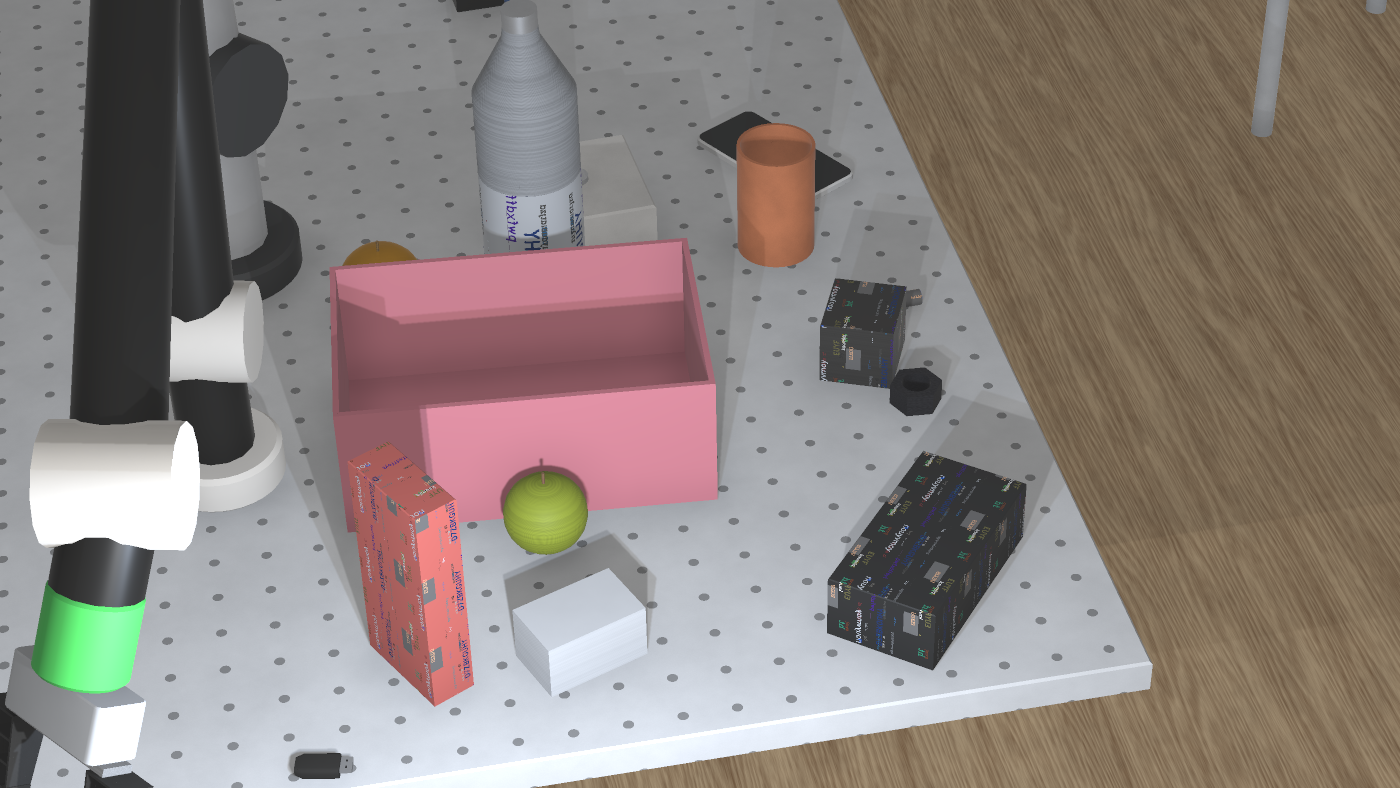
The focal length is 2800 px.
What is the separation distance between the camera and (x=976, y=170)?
3.712 metres

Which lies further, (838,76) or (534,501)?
(838,76)

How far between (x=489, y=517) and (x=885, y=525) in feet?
1.077

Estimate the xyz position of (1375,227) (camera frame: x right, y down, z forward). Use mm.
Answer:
(869, -214, 3595)

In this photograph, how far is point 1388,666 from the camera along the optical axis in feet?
9.735

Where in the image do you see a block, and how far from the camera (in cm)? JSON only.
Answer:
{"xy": [580, 632], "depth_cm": 208.4}

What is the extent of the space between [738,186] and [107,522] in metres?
0.922

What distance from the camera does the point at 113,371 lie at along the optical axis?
1749mm

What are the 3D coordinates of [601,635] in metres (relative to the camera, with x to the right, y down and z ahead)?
(-0.074, 0.181, 2.093)

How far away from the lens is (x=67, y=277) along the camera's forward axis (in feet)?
8.297

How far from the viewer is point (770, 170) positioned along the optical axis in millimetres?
2457

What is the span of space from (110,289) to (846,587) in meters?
0.623

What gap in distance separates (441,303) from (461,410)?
19.9 centimetres

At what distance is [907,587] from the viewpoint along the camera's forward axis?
6.899ft

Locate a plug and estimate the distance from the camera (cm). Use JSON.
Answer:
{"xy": [322, 765], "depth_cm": 203.3}

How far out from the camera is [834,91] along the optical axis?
275.1 cm

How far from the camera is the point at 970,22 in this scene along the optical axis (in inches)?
157.76

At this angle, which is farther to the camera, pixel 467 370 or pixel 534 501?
pixel 467 370
